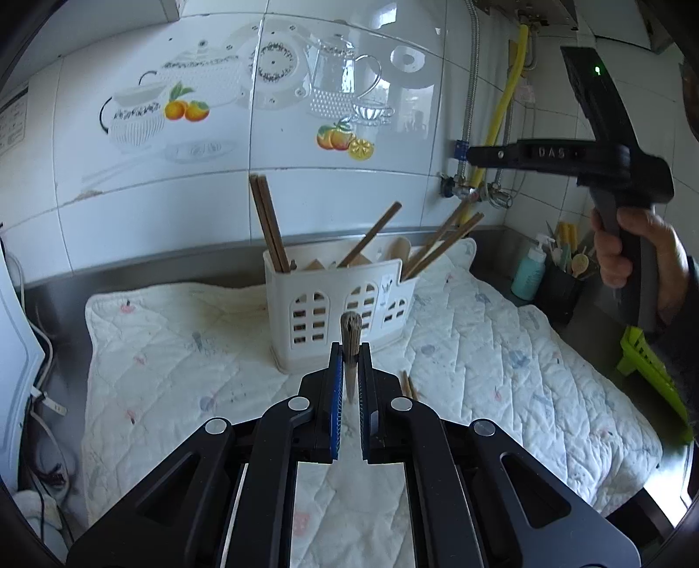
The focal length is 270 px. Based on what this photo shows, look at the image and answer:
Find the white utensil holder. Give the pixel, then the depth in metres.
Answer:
[337,306], 0.297 metres

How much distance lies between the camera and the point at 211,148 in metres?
0.298

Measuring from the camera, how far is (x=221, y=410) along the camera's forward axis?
253 millimetres

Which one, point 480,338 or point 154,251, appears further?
point 480,338

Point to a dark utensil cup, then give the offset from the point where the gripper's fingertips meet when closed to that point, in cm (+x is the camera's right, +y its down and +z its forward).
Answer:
(564, 289), offset (47.5, -2.1, 33.7)

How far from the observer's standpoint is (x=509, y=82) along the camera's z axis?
1.152ft

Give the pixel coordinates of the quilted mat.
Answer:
(503, 350)

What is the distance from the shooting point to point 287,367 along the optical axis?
1.043 feet

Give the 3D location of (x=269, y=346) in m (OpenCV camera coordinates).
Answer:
(-0.114, 0.088, 0.354)

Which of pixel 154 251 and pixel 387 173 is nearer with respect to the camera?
pixel 154 251

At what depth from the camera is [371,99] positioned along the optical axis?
0.358 metres

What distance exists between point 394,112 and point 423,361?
1.314ft

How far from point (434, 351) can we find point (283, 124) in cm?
39.7

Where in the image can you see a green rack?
(651, 363)

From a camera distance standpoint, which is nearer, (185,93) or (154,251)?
(185,93)

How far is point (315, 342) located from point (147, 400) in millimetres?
230

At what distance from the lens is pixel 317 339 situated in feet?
1.022

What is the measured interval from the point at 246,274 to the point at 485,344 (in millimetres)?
395

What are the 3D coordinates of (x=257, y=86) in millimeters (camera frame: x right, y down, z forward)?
(-130, -268, 279)

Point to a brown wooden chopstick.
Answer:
(351,332)

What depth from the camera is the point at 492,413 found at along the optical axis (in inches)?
10.98

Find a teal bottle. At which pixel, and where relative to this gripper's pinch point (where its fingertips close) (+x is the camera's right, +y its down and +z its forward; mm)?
(529,275), offset (414, -51, 402)

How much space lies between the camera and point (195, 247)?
1.160 ft
